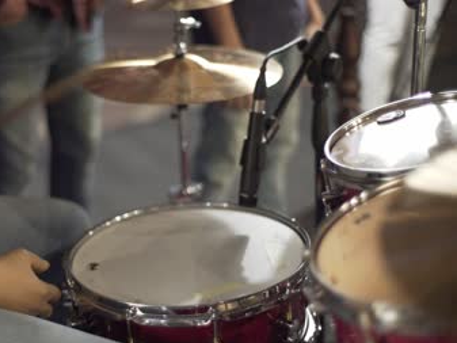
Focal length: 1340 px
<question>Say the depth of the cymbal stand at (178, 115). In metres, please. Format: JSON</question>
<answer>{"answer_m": 2.48}</answer>
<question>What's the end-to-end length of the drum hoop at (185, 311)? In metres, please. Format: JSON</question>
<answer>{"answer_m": 0.35}</answer>
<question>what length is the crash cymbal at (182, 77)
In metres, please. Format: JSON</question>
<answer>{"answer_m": 0.33}</answer>
